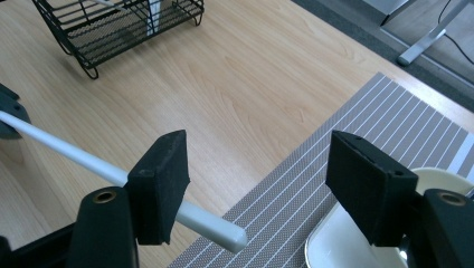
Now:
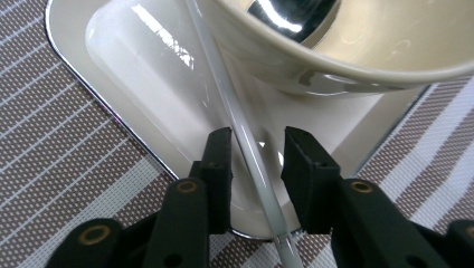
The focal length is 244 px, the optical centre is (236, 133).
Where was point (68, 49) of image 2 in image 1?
out of view
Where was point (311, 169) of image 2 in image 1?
on the gripper
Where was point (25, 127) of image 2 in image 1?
out of view
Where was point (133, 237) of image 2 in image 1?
on the gripper
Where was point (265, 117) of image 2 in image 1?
out of view
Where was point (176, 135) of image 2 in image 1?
out of view
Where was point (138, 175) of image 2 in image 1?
out of view
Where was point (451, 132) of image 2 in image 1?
out of view
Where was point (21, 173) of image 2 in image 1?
out of view
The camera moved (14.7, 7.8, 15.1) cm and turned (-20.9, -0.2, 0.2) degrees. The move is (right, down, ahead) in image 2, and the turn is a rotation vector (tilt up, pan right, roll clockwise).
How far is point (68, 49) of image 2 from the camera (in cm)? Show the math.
Match in image 1: out of view, so can't triangulate
Depth by eye ≈ 10.7 cm
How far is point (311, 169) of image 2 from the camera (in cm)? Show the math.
Match in image 1: it moves with the camera, so can't triangulate
Depth by eye ≈ 7.1 cm
